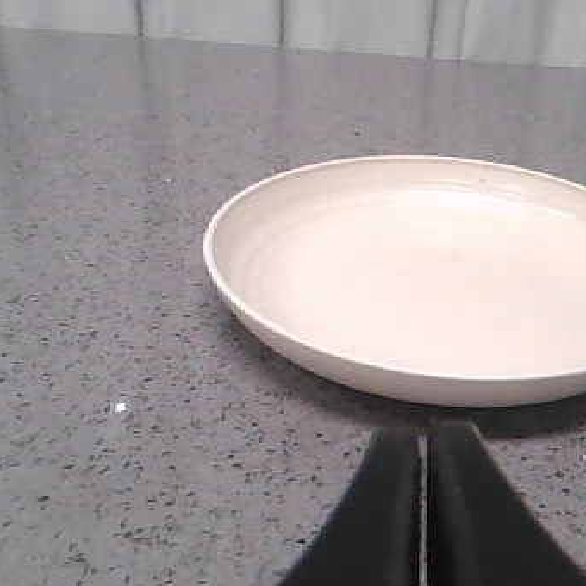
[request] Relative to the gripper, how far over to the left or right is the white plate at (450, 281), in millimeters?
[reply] right by 18 mm
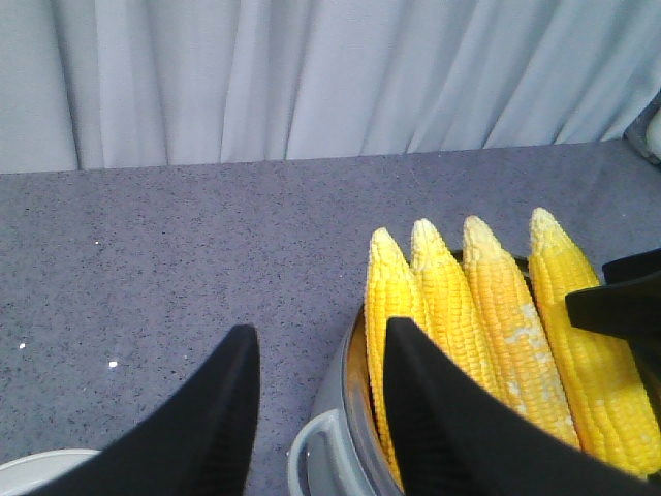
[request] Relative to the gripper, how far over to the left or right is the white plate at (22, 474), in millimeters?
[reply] left by 187 mm
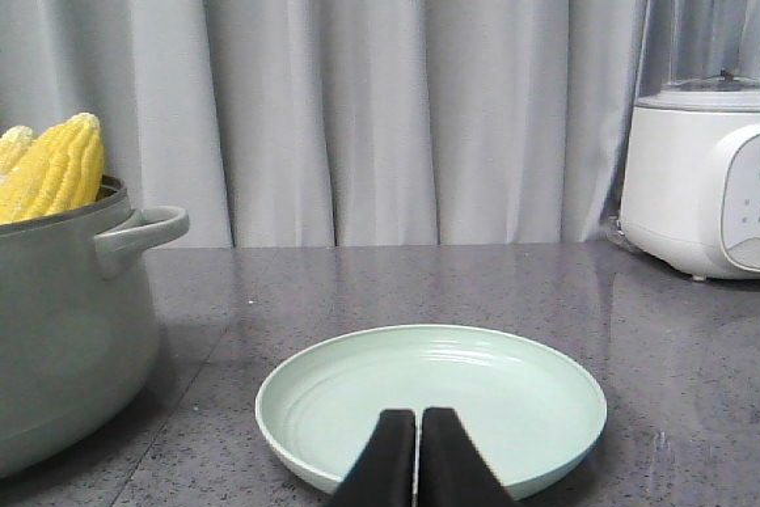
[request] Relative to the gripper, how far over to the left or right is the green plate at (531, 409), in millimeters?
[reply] right by 71 mm
